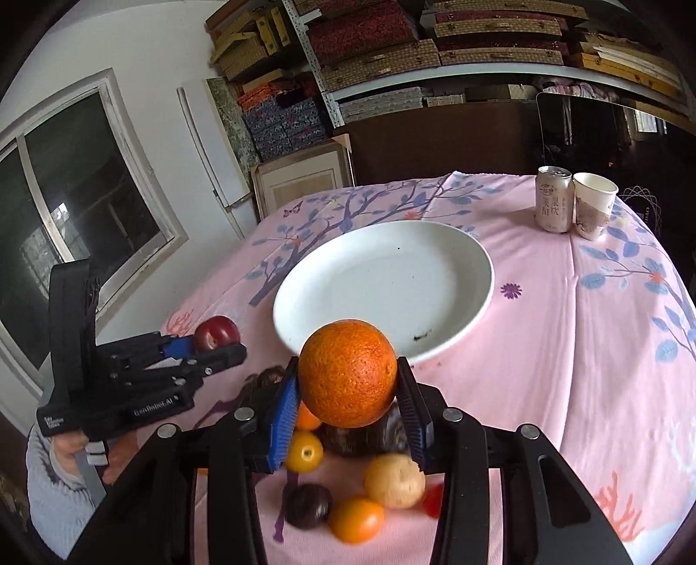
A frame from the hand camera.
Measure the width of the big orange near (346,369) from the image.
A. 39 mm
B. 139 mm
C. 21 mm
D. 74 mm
A. 39 mm
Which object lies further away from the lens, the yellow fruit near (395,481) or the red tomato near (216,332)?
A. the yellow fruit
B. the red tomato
B. the red tomato
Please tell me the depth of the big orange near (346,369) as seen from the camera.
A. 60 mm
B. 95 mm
B. 95 mm
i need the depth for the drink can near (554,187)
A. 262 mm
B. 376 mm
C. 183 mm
A. 262 mm
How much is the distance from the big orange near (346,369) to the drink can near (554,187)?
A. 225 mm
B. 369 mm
B. 369 mm
